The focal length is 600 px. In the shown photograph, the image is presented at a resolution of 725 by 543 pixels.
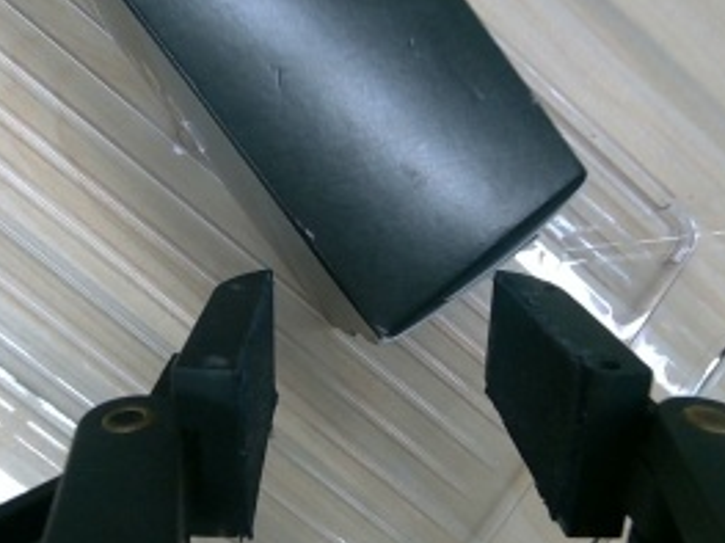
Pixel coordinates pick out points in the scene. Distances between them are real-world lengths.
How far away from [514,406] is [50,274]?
0.114 m

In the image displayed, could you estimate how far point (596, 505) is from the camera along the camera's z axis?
0.253 ft

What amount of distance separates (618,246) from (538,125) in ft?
0.261

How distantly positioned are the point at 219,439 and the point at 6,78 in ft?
0.399

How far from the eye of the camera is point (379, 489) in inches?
6.25

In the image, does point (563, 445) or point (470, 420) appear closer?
point (563, 445)

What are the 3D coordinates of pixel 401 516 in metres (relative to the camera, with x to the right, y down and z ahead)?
(0.010, 0.066, 0.160)

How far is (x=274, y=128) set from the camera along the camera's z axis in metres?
0.103

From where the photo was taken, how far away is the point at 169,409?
7.0cm

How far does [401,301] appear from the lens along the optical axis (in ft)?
0.343

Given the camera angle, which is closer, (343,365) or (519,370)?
(519,370)

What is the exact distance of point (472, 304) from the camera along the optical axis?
167 millimetres

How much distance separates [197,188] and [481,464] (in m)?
0.106

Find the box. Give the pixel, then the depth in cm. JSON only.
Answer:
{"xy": [356, 103], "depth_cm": 10.6}

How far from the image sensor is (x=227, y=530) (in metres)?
0.073

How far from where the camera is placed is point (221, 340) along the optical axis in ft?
0.252

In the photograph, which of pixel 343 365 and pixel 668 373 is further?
pixel 668 373

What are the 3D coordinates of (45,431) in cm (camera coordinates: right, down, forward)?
(-7.8, 3.9, 14.2)
